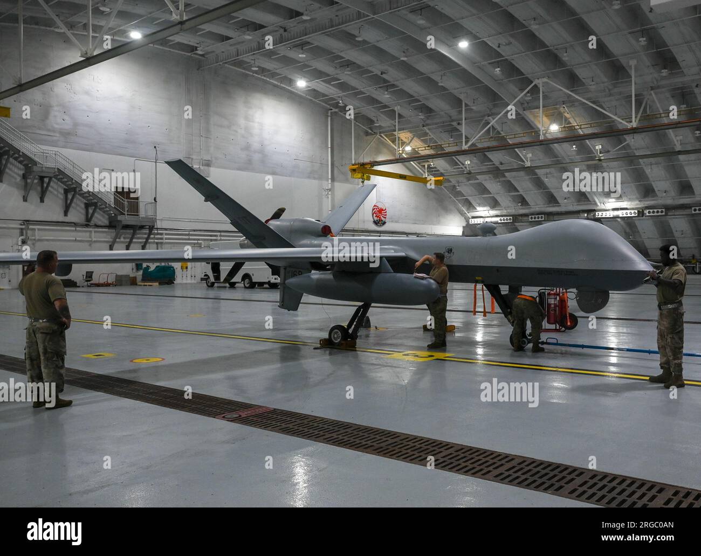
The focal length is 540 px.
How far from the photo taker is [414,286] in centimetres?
948

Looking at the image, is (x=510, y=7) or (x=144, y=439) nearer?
(x=144, y=439)

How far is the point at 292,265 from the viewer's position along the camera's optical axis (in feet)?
38.9

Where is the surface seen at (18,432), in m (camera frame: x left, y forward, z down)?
(3.29, 5.33, 1.53)

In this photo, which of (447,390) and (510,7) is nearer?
(447,390)

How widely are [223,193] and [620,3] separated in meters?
19.3

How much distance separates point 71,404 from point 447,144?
35.2 metres

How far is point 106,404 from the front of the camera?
255 inches

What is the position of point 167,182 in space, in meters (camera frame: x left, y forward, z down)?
(11.13, 32.84, -5.84)

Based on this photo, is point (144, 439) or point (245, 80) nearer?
point (144, 439)

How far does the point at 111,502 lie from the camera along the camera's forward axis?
12.2 ft

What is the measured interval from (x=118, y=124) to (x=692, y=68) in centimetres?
2998

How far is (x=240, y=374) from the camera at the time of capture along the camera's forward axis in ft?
27.0

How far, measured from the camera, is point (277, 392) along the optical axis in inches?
277

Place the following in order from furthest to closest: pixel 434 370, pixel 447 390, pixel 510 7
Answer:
pixel 510 7, pixel 434 370, pixel 447 390

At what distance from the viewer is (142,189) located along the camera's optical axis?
105 ft

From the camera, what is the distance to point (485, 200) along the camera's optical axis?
4684 cm

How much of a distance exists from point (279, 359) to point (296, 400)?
113 inches

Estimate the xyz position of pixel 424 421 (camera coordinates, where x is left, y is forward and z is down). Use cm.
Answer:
(-78, 573, 152)

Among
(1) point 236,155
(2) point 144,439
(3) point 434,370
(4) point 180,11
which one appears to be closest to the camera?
(2) point 144,439

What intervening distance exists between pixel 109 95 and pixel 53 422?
2900cm

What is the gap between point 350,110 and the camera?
124 ft

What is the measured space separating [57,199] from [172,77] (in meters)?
9.76
